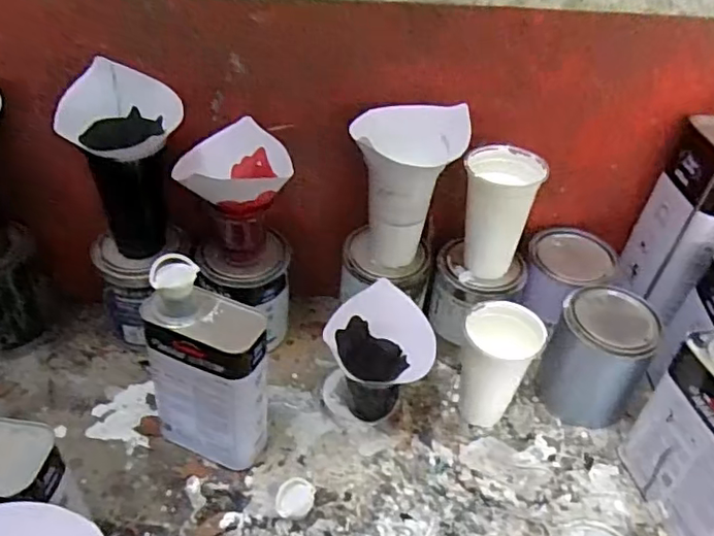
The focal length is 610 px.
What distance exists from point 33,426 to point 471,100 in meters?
0.53

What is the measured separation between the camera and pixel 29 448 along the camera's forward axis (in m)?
0.45

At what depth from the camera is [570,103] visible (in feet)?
2.25

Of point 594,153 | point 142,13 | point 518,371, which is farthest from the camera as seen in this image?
point 594,153

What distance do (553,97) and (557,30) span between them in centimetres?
7.6

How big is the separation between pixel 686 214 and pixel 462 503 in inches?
15.99

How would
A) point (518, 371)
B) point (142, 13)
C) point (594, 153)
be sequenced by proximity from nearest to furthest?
point (142, 13), point (518, 371), point (594, 153)

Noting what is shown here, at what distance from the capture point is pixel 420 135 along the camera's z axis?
0.63m

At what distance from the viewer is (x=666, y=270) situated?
72.5 cm

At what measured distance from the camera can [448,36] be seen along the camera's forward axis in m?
0.63

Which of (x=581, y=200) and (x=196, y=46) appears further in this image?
(x=581, y=200)

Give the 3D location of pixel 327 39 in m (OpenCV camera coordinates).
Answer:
(-0.030, -0.230, 0.618)

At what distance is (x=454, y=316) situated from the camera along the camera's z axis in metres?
0.73

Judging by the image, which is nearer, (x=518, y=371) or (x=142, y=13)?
(x=142, y=13)

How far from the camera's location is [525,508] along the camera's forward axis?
2.080 ft

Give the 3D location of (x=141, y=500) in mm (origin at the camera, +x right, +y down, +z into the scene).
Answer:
(-217, 235, 620)

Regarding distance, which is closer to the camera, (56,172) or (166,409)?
(166,409)

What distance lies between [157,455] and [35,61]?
42.5cm

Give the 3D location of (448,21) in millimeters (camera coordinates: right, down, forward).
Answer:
(92, -249, 620)

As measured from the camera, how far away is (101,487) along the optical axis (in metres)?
0.62

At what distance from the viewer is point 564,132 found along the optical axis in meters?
0.71

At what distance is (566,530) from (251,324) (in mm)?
379

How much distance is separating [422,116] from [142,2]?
0.29 metres
